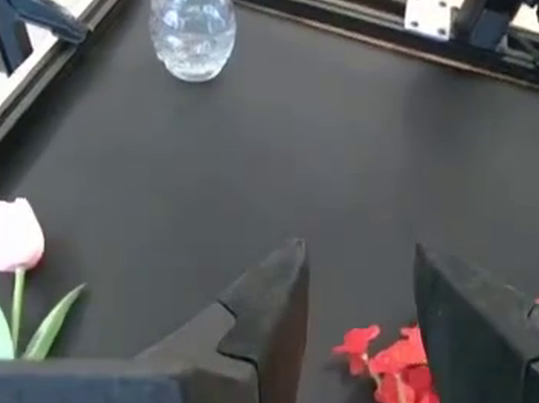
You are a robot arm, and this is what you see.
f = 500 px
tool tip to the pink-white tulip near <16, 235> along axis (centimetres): 18
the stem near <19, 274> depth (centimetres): 31
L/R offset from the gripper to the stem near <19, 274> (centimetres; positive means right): -20
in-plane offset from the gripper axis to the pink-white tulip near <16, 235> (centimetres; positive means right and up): -20, -8
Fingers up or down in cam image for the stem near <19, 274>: down
